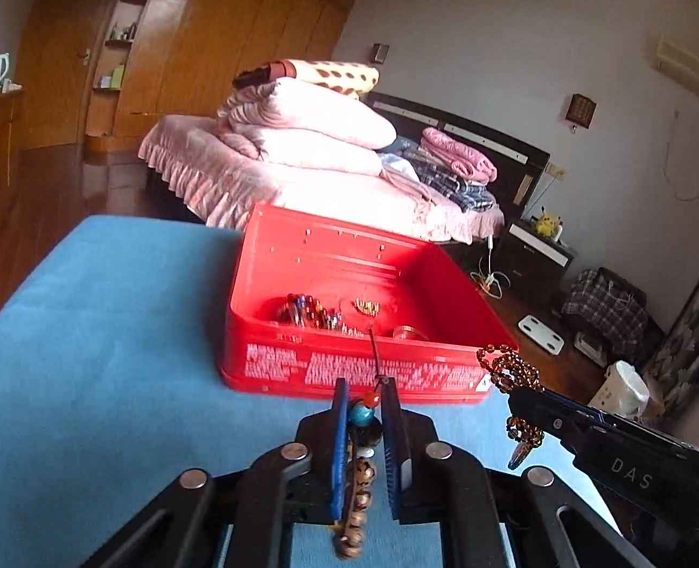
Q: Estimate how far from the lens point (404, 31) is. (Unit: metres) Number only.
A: 2.672
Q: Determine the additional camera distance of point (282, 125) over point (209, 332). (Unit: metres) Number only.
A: 0.792
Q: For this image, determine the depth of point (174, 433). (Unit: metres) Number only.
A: 0.179
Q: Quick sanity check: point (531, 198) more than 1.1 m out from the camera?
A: yes
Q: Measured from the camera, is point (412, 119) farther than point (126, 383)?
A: yes
